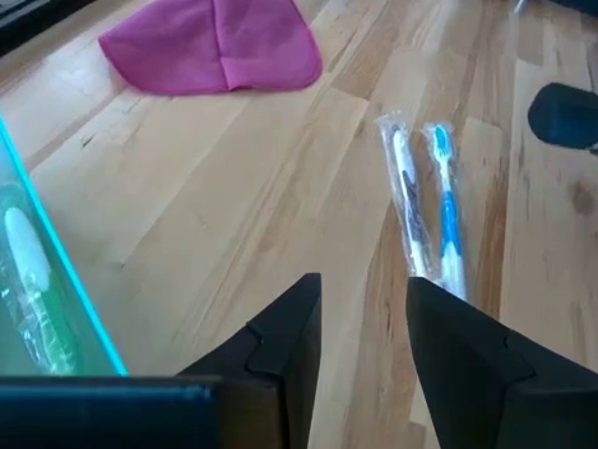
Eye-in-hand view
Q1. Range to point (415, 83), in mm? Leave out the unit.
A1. 394

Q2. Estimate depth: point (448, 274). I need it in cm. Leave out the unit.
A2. 25.9

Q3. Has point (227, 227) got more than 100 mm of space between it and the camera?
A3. Yes

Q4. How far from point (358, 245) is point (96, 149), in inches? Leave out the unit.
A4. 7.5

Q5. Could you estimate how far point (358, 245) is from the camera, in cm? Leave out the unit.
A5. 27.0

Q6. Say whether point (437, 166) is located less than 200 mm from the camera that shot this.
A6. No

